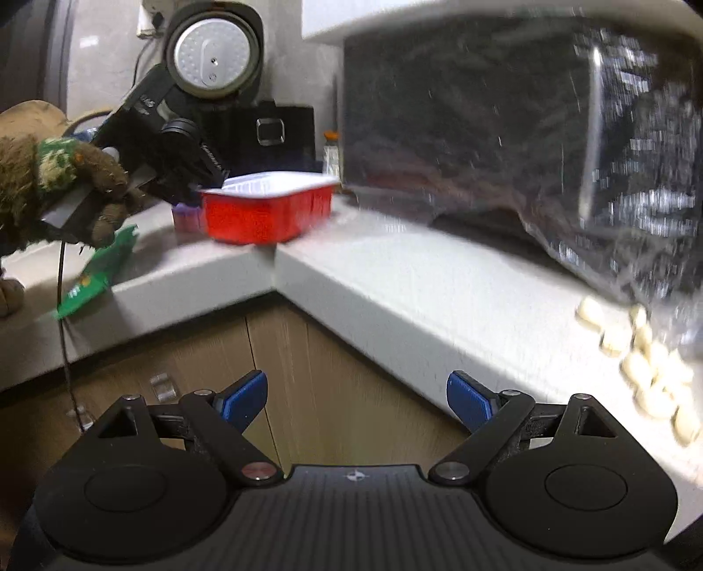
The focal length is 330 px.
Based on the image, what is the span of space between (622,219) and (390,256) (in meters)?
0.203

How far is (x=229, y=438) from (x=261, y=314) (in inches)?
12.08

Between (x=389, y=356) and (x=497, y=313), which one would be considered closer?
(x=497, y=313)

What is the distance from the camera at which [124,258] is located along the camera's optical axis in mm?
298

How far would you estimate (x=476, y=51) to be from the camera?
21.7 cm

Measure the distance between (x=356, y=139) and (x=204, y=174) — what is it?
8.37 inches

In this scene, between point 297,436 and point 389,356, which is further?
point 297,436

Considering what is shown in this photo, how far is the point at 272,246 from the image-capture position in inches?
12.58

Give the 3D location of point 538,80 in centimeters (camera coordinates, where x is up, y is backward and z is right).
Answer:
(17.5, -18.8, 14.5)

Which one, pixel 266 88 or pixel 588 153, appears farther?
pixel 266 88

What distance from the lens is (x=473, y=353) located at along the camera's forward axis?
0.170 metres

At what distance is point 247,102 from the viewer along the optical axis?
65.3cm

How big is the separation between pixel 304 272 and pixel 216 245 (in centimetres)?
12.2

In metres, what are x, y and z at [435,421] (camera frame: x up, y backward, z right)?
(-0.094, -0.237, 0.061)

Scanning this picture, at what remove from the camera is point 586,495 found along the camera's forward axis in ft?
0.138

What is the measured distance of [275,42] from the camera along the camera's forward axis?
64.3cm

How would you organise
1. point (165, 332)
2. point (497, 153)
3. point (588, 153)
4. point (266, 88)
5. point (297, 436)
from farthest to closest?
point (266, 88), point (297, 436), point (165, 332), point (497, 153), point (588, 153)

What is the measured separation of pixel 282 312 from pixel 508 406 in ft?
1.039

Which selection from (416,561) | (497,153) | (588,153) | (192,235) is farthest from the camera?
(192,235)

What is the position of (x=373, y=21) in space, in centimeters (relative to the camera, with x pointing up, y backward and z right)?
(32.5, -27.9, 1.9)

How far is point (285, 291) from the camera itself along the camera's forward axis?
32.3 centimetres

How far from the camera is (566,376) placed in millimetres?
143

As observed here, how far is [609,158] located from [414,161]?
0.689ft
